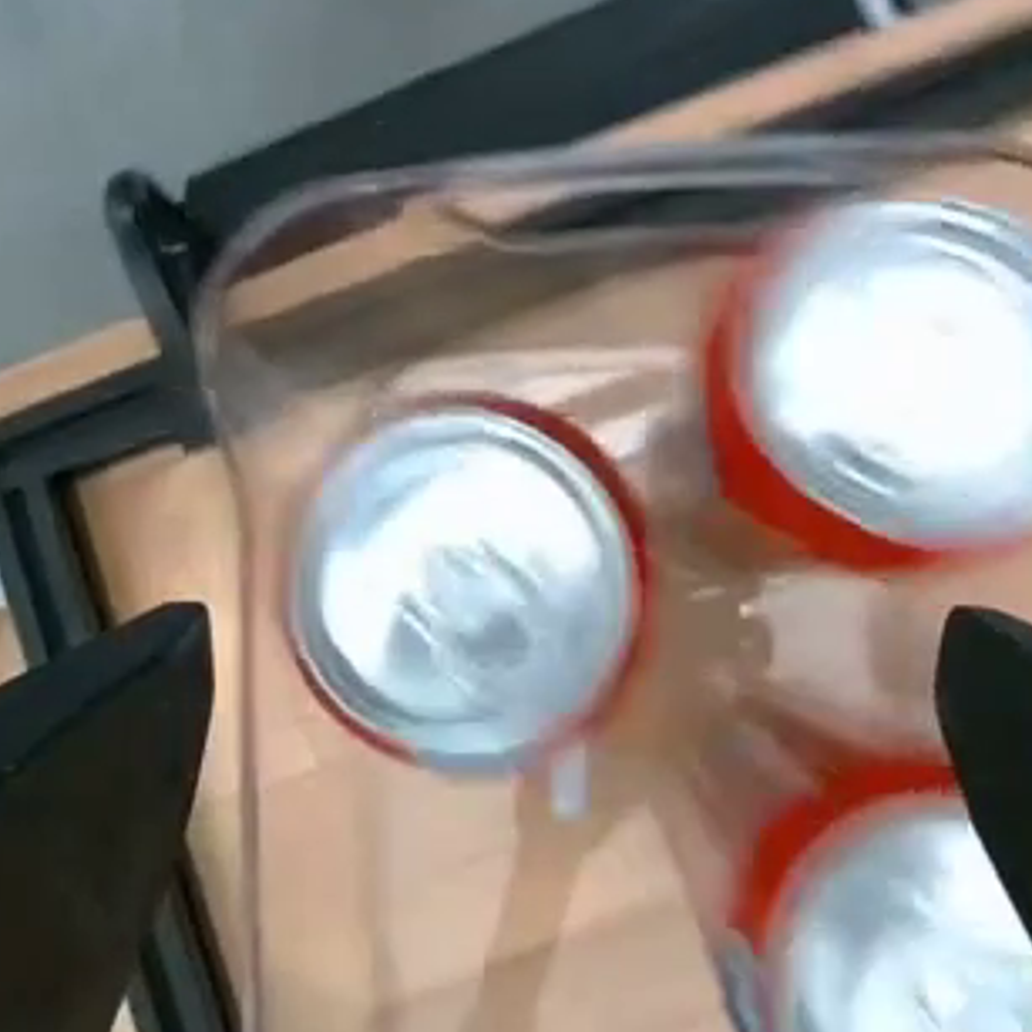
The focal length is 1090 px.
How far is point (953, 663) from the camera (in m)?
0.10
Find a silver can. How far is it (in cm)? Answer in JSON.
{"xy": [472, 552], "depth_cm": 19.8}
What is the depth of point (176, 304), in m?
0.28
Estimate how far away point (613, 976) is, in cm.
29.0
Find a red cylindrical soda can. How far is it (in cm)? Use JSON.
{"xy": [905, 361], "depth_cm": 17.3}
